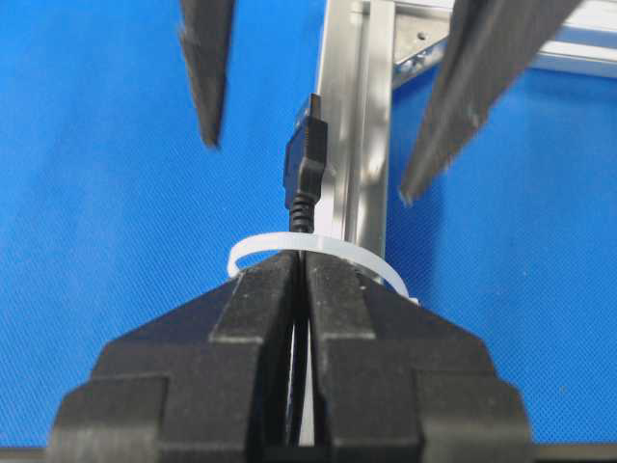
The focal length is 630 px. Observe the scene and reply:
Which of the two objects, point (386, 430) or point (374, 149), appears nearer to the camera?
point (386, 430)

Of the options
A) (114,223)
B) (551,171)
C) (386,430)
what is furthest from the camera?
(551,171)

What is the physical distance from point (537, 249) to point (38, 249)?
190 mm

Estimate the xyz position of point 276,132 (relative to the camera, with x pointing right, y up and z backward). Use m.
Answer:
(-0.012, 0.045, -0.263)

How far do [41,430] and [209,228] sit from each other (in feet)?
0.30

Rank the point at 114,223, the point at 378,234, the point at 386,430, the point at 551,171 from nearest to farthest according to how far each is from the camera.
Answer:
the point at 386,430
the point at 378,234
the point at 114,223
the point at 551,171

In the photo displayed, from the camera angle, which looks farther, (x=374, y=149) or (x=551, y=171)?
(x=551, y=171)

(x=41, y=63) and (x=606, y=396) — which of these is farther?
(x=41, y=63)

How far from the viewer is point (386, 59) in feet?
0.83

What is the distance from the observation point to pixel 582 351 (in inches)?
8.97

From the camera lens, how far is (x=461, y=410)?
0.08 metres

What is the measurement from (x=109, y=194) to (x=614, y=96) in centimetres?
22.5

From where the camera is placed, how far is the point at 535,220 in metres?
0.25

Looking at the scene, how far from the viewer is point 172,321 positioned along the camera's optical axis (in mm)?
102

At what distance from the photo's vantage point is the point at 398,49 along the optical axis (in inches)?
10.09

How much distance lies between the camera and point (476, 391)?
0.08 meters

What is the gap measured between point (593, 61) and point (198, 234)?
18.9 cm

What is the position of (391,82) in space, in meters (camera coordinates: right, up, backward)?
(0.035, 0.063, -0.250)

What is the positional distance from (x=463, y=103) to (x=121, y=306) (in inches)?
6.00

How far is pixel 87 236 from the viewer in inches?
9.26

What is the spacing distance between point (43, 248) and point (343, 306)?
6.37 inches

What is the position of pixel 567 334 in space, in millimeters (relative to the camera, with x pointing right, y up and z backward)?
(97, -35, -230)

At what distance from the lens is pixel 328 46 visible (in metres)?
0.25
